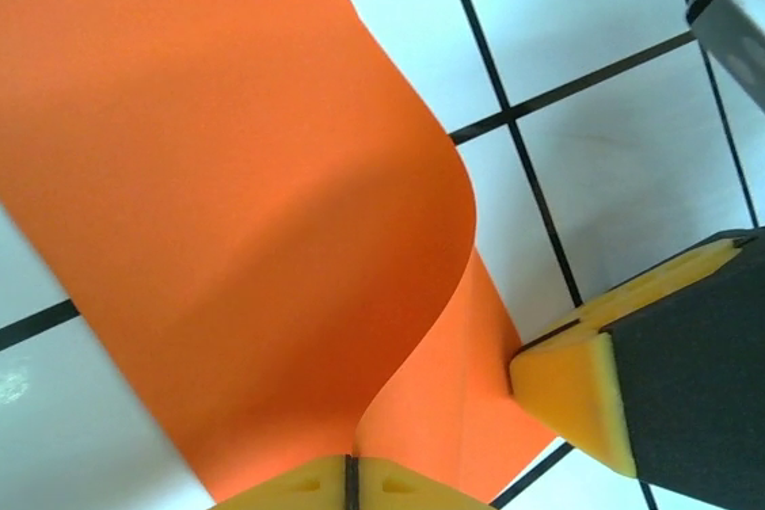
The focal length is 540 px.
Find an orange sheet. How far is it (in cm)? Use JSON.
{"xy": [246, 201], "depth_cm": 12.7}
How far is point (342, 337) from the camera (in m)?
0.14
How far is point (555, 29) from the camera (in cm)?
16.9
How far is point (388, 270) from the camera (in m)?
0.14
